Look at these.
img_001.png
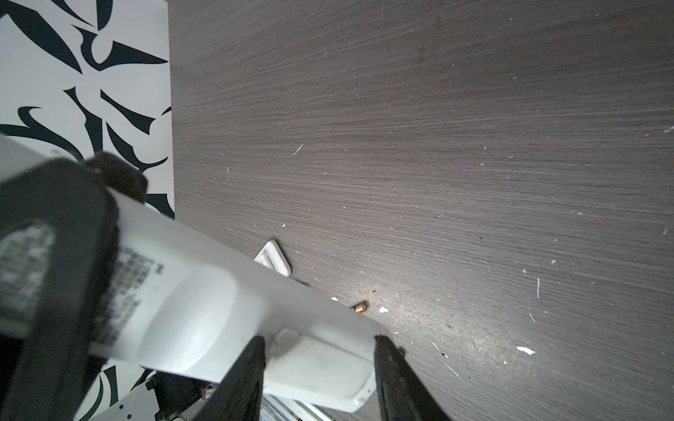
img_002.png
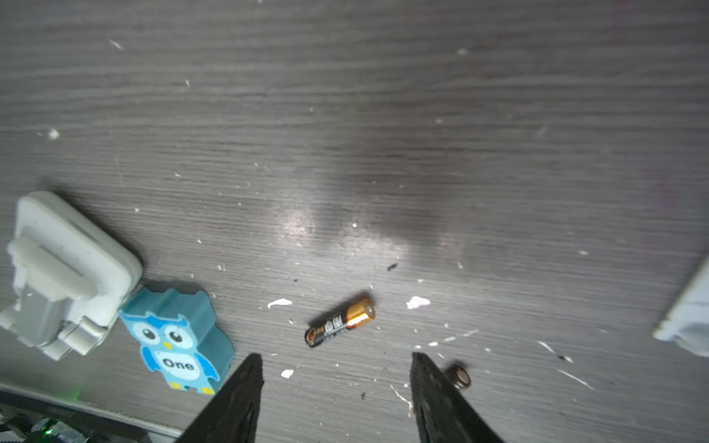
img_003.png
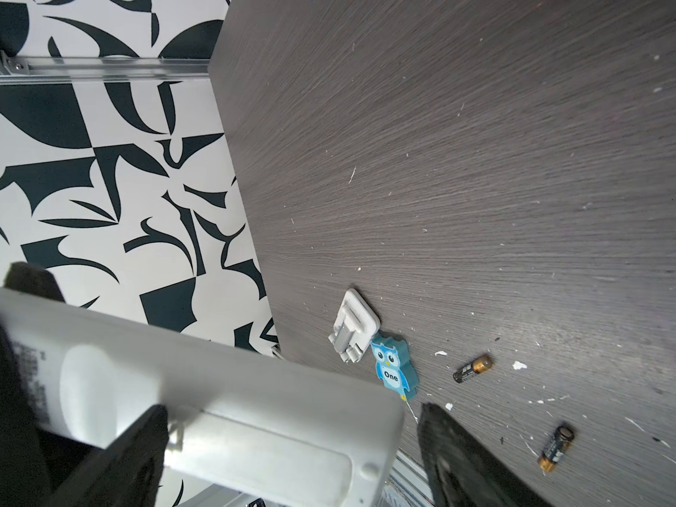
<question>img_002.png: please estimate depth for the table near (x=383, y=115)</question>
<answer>9.0cm</answer>
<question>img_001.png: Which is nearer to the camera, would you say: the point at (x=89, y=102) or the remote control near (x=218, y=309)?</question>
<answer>the remote control near (x=218, y=309)</answer>
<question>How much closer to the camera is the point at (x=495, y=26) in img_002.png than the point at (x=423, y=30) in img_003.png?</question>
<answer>17.3cm</answer>
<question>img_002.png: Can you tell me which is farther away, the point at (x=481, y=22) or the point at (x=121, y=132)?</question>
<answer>the point at (x=121, y=132)</answer>
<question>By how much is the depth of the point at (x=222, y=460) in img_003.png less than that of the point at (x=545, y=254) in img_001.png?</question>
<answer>11.6cm</answer>
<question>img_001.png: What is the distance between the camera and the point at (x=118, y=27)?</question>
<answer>54.4cm</answer>
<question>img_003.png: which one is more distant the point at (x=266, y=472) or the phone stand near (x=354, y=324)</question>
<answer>the phone stand near (x=354, y=324)</answer>
